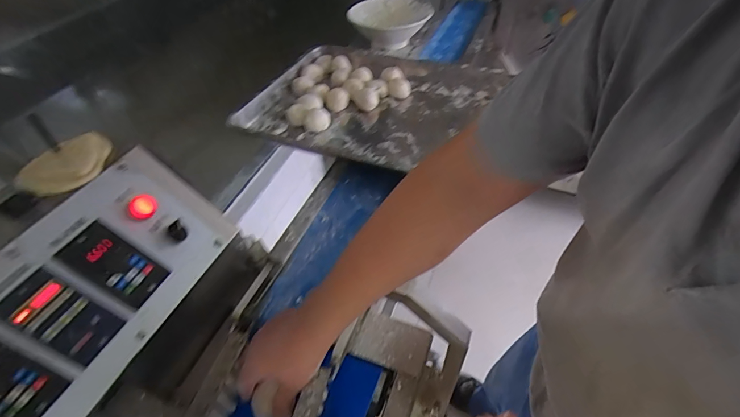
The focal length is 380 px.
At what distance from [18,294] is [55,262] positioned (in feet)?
0.134

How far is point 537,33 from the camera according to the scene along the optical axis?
1.231m

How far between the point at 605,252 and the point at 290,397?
1.198 feet

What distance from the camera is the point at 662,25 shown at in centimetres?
21.1

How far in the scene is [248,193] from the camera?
130.9cm

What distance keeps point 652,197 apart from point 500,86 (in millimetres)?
687

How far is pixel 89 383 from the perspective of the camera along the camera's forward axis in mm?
388

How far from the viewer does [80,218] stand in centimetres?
42.3

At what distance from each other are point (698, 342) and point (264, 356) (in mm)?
370

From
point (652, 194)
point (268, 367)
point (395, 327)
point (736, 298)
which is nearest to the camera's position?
point (736, 298)

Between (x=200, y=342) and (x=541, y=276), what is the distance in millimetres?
1194

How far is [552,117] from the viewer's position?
0.280 m

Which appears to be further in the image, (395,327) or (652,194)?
(395,327)

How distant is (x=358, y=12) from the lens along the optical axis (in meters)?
1.029

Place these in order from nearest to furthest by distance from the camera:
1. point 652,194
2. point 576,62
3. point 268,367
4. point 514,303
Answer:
point 652,194, point 576,62, point 268,367, point 514,303

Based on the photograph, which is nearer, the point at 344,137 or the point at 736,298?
the point at 736,298

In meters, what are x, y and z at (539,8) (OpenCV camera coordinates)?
(0.529, -0.625, 1.178)

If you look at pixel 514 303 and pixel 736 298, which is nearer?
pixel 736 298

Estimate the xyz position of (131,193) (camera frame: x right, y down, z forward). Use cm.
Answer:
(-29.1, -1.9, 45.8)

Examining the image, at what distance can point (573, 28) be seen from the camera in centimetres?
27.4

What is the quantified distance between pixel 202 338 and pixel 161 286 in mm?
127

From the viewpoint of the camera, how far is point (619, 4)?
0.787ft

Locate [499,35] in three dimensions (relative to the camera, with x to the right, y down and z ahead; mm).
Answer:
(435, -578, 1259)
